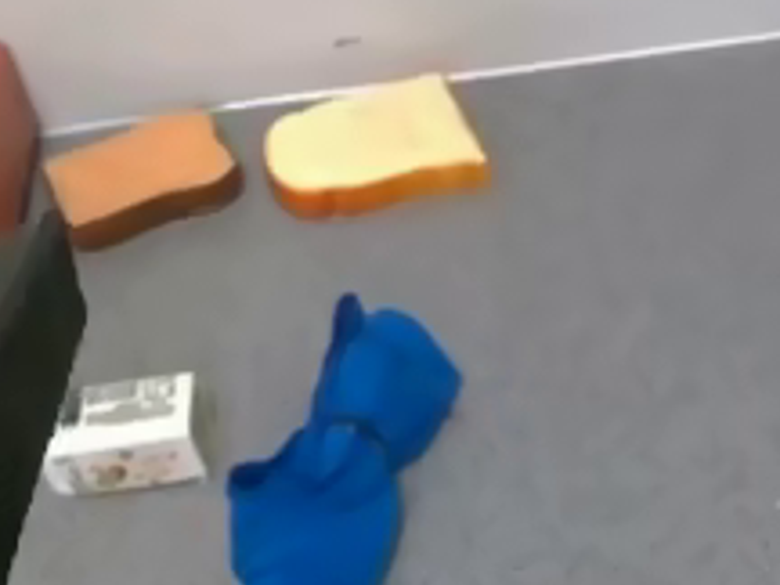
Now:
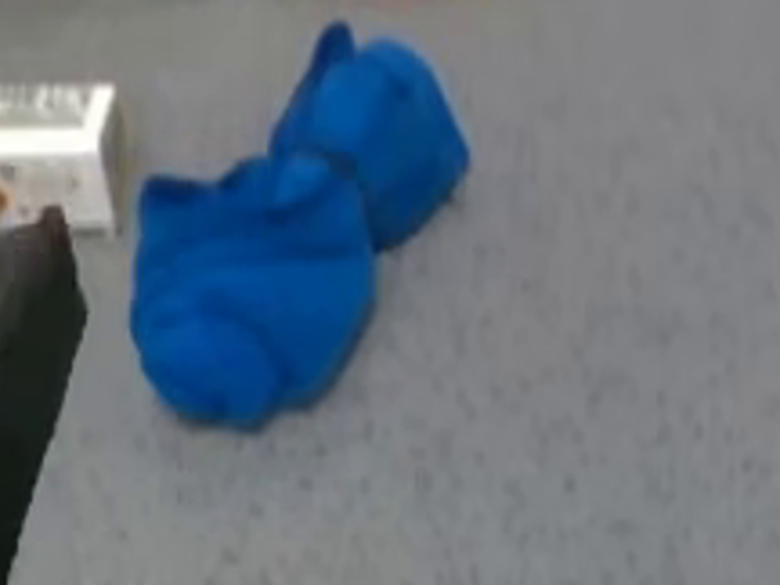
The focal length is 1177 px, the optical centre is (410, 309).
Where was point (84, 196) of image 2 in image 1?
[182, 462]
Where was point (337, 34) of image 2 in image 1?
[349, 303]
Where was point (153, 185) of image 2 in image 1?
[237, 473]
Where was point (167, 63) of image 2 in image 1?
[221, 313]
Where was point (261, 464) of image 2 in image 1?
out of view
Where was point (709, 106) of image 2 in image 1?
[646, 292]
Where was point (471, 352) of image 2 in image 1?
[478, 545]
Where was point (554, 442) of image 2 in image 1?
out of view
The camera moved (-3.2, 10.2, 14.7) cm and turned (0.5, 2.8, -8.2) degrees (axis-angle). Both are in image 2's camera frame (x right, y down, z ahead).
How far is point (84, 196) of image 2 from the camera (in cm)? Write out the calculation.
In image 1: (182, 462)
Lens distortion: small
With the camera's turn undone = (182, 462) rotated by (-0.5, -2.8, 8.2) degrees = (101, 436)
Shift in y = 436 − 196 = 240 px
Pixels from centre = 436 − 309 = 127 px
Depth = (focal length × move down − pixels from centre × move ahead) ÷ shift = (1177 × 10.2 − 127 × 14.7) ÷ 240 = (12005.4 − 1866.9) ÷ 240 = 10138.5 ÷ 240 = 42.2 cm
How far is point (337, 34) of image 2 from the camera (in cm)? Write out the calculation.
In image 1: (349, 303)
Lens distortion: small
With the camera's turn undone = (349, 303) rotated by (-0.5, -2.8, 8.2) degrees = (292, 300)
Shift in y = 300 − 34 = 266 px
Pixels from centre = 300 − 309 = -9 px
Depth = (focal length × move down − pixels from centre × move ahead) ÷ shift = (1177 × 10.2 − (-9) × 14.7) ÷ 266 = (12005.4 − (-132.3)) ÷ 266 = 12137.7 ÷ 266 = 45.6 cm
